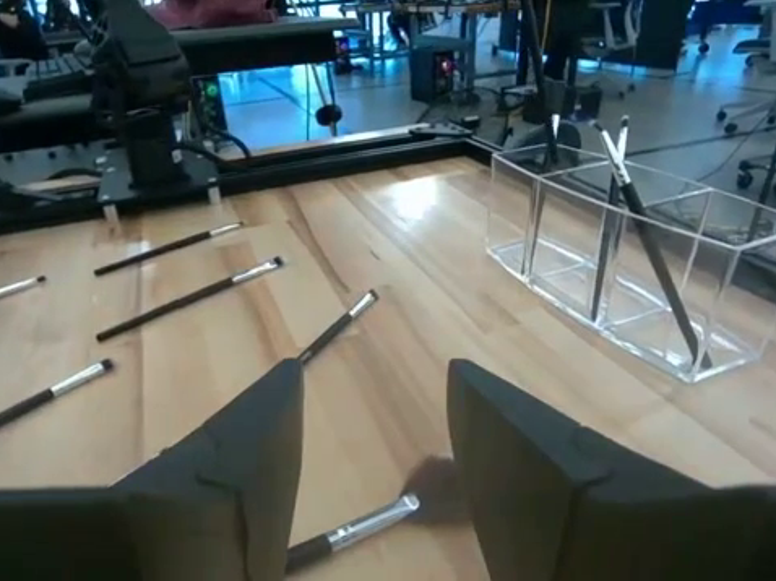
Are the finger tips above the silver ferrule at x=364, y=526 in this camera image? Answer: Yes
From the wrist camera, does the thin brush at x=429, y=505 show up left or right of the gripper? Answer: Right
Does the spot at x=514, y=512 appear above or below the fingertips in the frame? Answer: Below
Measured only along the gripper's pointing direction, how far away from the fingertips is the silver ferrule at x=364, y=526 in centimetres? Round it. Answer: 7 centimetres
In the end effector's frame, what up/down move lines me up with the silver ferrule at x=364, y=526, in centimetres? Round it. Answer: Down by 11 centimetres
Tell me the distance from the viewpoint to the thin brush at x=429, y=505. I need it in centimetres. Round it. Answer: 22 centimetres
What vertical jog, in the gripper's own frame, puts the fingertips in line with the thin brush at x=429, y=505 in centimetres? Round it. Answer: Down by 11 centimetres
